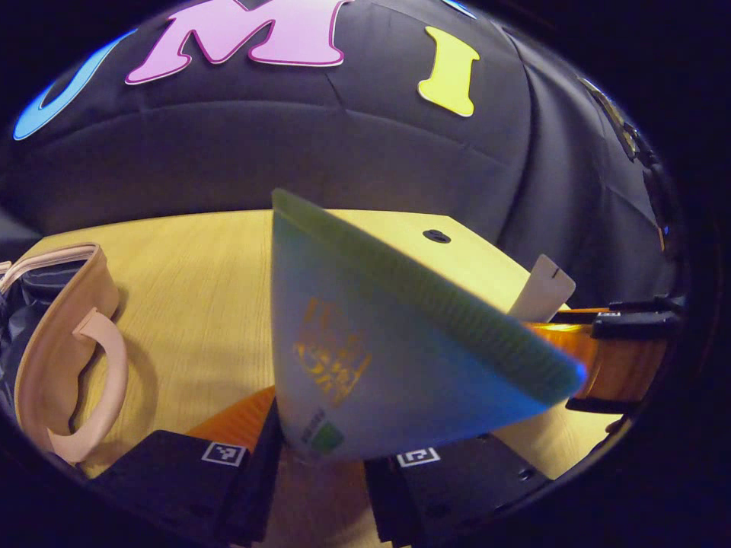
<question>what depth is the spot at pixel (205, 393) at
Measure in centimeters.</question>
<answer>Roughly 12.7 cm.</answer>
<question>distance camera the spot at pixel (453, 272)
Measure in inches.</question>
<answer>It's about 13.3 in away.</answer>
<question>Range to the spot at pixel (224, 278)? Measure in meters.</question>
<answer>I'd estimate 0.239 m.</answer>
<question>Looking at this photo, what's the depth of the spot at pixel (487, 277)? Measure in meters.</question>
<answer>Depth: 0.351 m.</answer>
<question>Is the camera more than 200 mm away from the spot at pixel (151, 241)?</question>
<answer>Yes</answer>
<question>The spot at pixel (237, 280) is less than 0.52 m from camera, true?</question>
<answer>Yes</answer>
